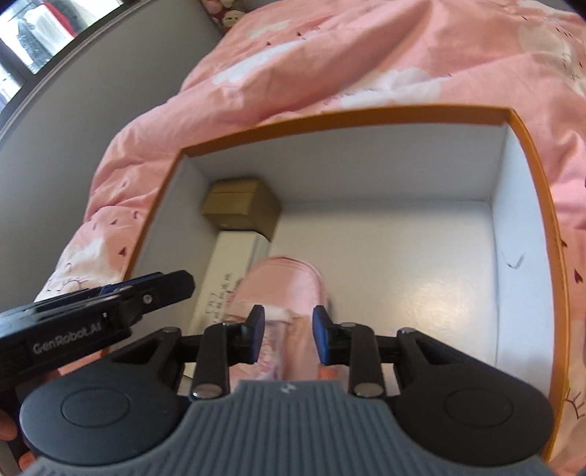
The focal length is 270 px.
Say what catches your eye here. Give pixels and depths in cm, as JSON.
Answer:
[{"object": "dark scribble", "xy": [512, 262], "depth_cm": 15.1}, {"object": "box floor", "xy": [421, 264], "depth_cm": 22.1}]

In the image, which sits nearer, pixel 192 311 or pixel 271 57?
pixel 192 311

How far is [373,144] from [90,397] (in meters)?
0.221

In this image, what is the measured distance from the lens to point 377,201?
0.859 feet

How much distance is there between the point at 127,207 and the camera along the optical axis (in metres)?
0.362

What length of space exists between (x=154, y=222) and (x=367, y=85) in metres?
0.302

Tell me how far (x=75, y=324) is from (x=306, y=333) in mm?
141

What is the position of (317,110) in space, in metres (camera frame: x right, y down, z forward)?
(0.038, -0.176, 0.323)

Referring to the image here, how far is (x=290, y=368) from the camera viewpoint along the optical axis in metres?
0.172

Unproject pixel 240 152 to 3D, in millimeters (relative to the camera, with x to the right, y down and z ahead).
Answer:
(-44, -87, 240)

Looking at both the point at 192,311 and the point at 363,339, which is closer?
the point at 363,339

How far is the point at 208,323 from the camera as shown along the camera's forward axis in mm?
249

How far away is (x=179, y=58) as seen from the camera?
1.268 meters

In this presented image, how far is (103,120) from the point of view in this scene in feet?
3.300

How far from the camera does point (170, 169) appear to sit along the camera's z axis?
0.240 meters

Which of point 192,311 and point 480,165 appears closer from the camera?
point 480,165

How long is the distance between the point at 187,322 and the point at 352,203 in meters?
0.208

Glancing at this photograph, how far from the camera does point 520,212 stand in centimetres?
13.6
